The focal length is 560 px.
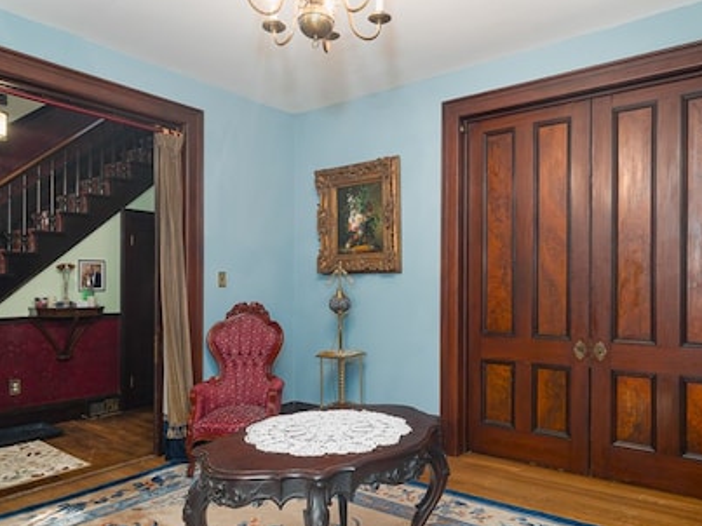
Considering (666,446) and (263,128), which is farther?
(263,128)

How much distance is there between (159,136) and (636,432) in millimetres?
3822

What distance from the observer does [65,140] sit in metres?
5.84

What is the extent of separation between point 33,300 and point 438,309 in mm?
3797

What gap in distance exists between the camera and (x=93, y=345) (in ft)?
18.4

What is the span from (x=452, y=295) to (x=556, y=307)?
0.72 m

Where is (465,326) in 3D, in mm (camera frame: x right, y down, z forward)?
(859, 487, 4266)

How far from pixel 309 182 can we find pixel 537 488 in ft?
10.1

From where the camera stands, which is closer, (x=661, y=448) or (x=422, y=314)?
(x=661, y=448)

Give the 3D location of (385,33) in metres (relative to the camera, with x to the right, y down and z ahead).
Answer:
(0.21, -1.44, 3.68)

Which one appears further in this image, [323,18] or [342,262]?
[342,262]

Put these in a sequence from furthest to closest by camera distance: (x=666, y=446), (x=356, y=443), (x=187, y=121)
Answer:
1. (x=187, y=121)
2. (x=666, y=446)
3. (x=356, y=443)

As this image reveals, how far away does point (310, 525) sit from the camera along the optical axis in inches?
68.4

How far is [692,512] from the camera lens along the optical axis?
3.15 meters

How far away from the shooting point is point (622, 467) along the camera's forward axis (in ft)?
11.9

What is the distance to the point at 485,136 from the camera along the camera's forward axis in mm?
4275

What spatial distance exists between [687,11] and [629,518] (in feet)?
9.47

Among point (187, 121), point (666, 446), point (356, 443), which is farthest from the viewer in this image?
point (187, 121)

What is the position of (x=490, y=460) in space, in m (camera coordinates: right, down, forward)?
(1.01, 1.44, 4.07)

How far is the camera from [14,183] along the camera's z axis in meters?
5.47

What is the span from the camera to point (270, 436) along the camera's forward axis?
2.14 meters

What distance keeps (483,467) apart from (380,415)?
176 centimetres

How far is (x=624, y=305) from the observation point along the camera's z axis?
3678 mm
